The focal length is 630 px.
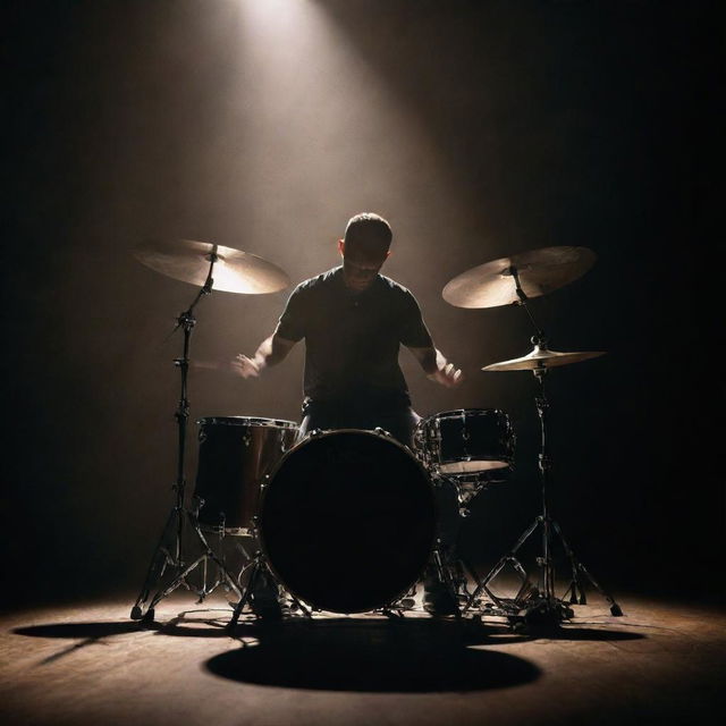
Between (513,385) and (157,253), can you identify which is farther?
(513,385)

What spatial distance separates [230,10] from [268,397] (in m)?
3.11

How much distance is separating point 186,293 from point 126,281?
442 mm

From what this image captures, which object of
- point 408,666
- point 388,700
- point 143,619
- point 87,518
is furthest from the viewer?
point 87,518

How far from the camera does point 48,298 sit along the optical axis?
15.1 ft

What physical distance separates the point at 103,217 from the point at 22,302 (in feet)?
2.79

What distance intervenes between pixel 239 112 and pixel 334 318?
7.69 ft

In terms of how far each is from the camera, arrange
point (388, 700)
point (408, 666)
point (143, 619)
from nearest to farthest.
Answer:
point (388, 700) < point (408, 666) < point (143, 619)

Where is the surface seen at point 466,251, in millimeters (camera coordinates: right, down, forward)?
(793, -854, 4840)

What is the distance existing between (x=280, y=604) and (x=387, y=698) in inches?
53.6

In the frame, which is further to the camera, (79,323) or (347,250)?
(79,323)

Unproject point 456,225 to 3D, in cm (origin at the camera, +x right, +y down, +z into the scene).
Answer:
(72, -106, 487)

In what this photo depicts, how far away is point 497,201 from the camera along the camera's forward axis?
4840 millimetres

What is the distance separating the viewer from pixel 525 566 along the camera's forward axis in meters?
4.41

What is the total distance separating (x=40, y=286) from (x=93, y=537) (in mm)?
1845

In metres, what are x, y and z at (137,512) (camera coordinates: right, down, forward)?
(-1.62, 1.08, 4.56)

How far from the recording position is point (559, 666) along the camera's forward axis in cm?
206

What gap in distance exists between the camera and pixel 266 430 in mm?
3115

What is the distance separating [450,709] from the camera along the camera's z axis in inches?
64.1

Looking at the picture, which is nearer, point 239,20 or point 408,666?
point 408,666

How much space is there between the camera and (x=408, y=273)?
4840 mm

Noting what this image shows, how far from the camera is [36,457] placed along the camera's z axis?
177 inches

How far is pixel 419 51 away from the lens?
506cm
